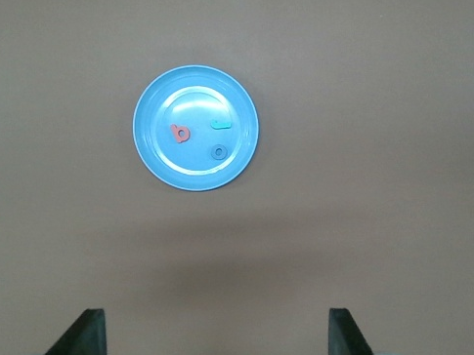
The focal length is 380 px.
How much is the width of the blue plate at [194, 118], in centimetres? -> 19.7 cm
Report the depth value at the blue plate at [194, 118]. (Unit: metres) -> 0.613 m
